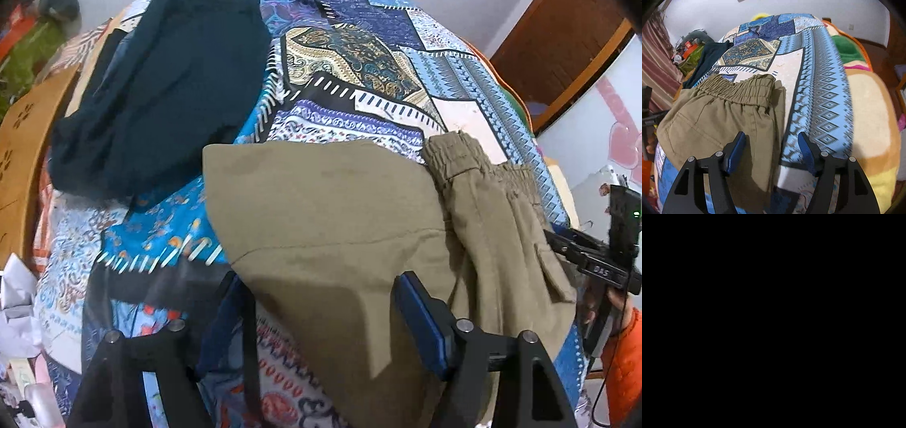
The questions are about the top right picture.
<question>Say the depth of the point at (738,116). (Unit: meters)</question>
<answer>roughly 0.137 meters</answer>
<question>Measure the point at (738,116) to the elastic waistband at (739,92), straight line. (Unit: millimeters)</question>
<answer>roughly 41 millimeters</answer>
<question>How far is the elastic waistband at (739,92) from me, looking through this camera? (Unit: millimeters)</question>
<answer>roughly 156 millimeters</answer>
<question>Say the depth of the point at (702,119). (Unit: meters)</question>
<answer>roughly 0.129 meters</answer>
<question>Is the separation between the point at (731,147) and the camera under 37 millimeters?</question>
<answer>nope</answer>
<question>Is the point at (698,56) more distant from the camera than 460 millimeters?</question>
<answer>yep</answer>
